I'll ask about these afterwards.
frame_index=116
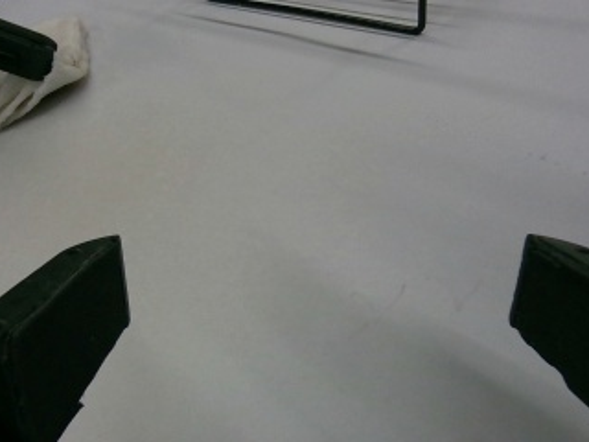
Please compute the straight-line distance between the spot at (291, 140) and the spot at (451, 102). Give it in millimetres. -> 80
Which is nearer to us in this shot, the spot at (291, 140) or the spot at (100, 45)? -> spot at (291, 140)
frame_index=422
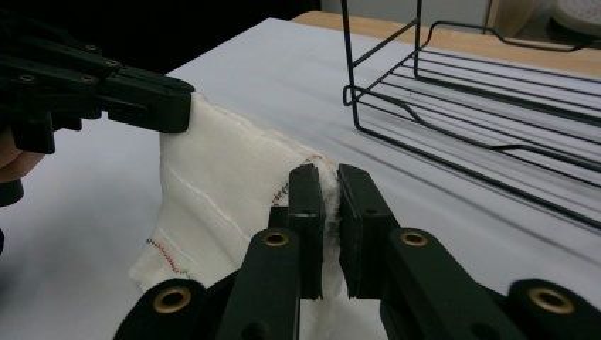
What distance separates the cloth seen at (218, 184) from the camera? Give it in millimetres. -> 152
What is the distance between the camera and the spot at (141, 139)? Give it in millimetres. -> 362
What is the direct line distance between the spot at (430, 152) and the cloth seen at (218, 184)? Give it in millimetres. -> 186
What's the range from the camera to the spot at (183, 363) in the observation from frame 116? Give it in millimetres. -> 143
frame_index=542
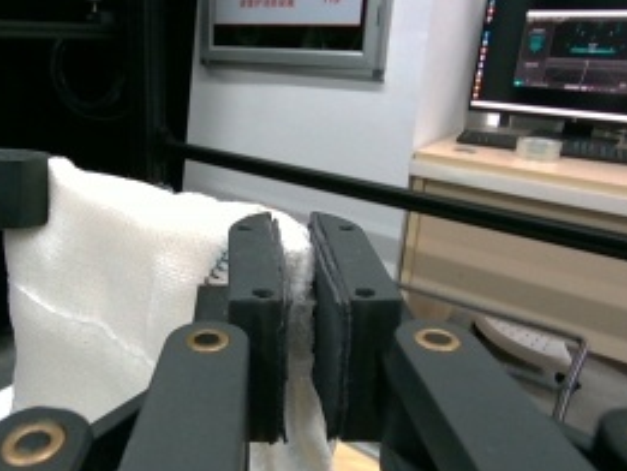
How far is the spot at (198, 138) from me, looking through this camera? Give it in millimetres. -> 1794
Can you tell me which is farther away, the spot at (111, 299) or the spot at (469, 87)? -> spot at (469, 87)
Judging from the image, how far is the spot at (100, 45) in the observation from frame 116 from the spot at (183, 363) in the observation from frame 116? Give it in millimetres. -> 304
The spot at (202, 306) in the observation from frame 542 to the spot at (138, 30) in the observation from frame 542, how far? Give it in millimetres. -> 1491
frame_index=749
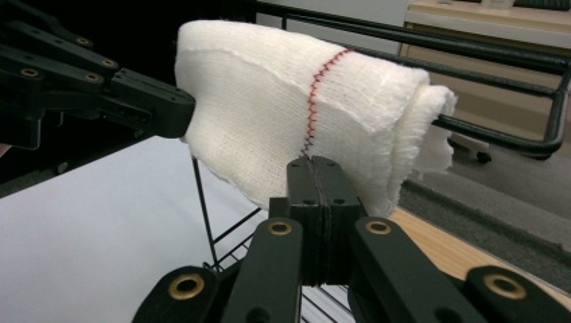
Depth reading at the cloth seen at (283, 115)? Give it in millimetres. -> 128
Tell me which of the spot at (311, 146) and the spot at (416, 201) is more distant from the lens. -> spot at (416, 201)
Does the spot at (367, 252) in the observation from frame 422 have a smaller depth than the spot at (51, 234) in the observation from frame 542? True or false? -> True
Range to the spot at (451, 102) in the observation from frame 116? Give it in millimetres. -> 195
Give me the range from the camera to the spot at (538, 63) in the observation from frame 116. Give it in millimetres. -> 198
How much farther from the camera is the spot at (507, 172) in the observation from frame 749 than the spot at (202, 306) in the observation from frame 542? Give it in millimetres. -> 1395
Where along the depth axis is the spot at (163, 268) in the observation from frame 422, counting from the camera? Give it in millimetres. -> 204
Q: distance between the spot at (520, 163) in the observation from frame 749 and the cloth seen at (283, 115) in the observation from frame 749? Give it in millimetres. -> 1895
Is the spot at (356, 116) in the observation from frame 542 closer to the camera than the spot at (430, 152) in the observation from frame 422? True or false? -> False
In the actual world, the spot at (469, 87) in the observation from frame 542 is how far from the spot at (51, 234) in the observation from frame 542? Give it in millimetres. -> 1704
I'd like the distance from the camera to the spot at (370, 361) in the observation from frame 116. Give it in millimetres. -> 130
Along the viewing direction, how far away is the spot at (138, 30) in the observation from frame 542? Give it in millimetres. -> 1382
